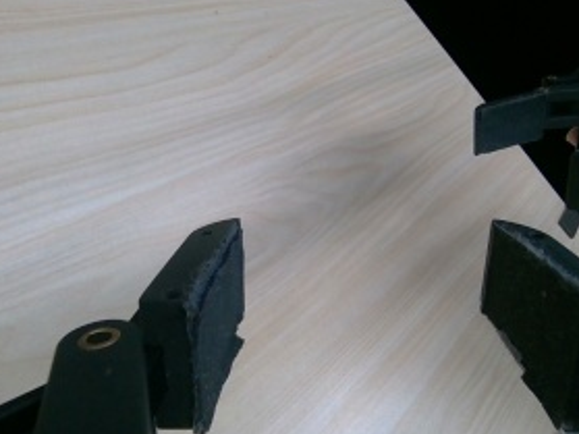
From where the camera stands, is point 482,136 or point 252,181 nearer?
point 482,136

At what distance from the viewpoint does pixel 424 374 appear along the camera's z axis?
272 millimetres

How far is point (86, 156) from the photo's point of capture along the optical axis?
0.24m

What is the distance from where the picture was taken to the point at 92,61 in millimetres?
266

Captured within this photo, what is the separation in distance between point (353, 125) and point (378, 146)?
26 mm

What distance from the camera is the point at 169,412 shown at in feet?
0.22

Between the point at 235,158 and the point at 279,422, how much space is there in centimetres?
15.2

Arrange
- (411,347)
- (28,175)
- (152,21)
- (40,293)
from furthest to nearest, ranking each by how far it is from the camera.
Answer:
(152,21) > (411,347) > (28,175) > (40,293)

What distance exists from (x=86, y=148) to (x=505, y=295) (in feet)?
0.73

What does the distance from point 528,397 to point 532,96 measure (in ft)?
0.70

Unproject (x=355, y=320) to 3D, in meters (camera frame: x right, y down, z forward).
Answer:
(0.040, 0.062, 0.268)

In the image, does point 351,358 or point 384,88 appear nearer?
point 351,358

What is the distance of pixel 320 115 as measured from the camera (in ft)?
1.10

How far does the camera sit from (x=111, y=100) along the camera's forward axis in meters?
0.26

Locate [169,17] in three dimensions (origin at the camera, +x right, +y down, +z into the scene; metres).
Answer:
(-0.080, -0.133, 0.310)

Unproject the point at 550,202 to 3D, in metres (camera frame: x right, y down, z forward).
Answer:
(0.268, -0.015, 0.439)

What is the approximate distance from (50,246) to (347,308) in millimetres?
159

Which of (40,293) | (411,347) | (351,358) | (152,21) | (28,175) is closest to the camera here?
(40,293)

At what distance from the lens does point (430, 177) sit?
36.4cm

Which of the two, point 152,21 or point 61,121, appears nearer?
point 61,121

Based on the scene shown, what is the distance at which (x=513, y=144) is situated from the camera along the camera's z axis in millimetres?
218

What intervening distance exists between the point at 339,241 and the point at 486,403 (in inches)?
5.70

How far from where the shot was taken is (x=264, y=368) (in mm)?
229
